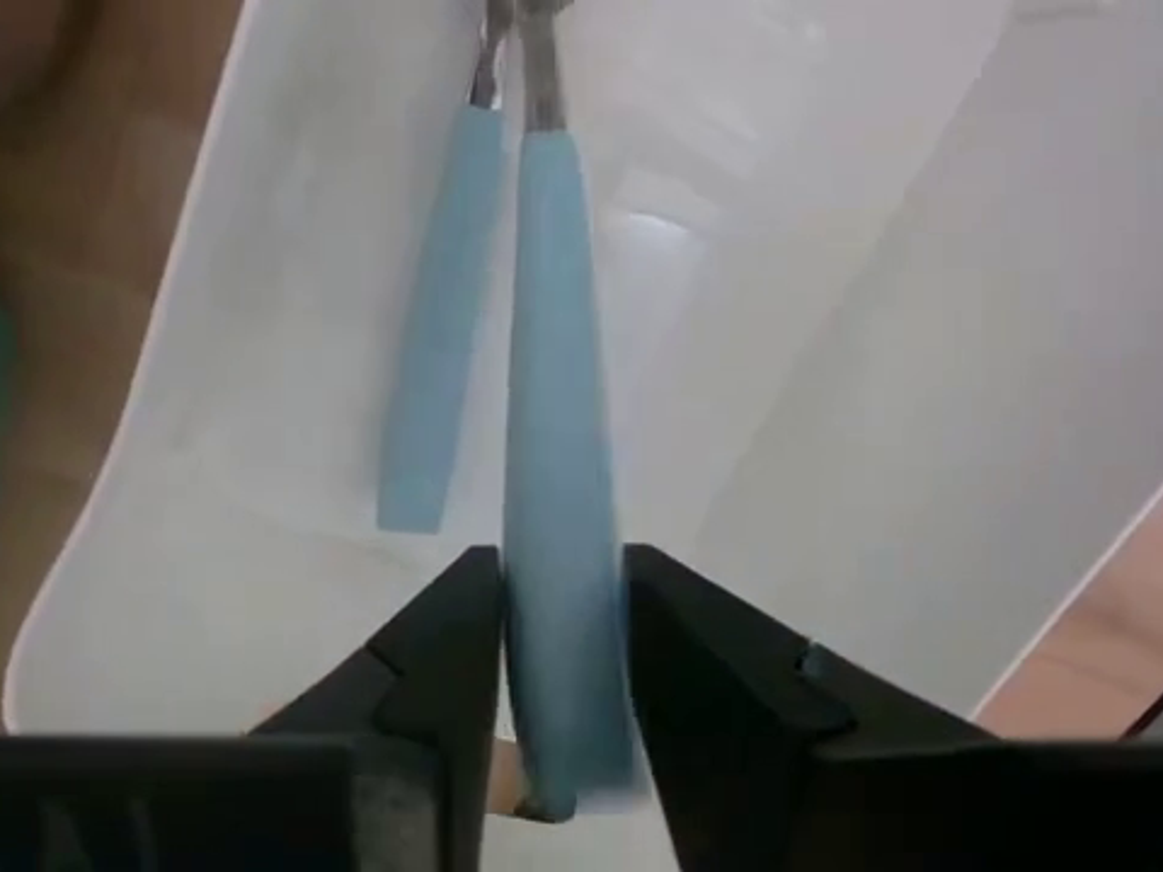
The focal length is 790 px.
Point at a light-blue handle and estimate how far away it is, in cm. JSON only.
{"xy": [420, 437], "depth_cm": 17.4}
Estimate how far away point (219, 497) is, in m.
0.179
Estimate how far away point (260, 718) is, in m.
0.212
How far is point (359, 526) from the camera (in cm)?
18.8
